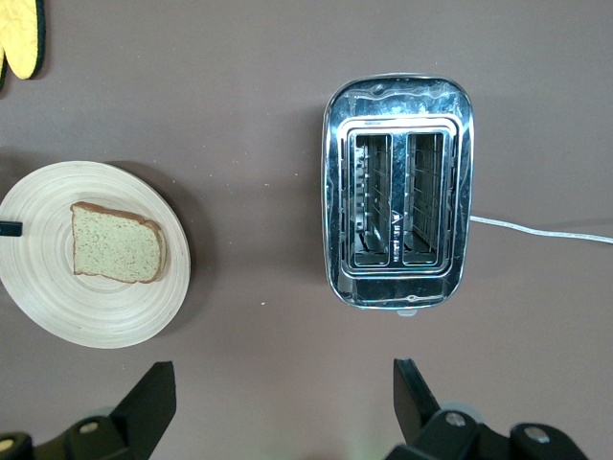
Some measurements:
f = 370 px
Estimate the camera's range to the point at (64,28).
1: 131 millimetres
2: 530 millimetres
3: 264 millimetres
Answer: 2: 530 millimetres
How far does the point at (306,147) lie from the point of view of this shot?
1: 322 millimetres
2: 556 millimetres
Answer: 2: 556 millimetres
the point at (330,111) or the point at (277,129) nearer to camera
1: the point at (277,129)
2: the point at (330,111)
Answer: 2: the point at (330,111)
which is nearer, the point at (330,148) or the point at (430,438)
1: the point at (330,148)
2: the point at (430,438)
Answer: 2: the point at (430,438)
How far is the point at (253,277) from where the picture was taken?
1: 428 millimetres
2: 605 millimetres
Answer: 2: 605 millimetres
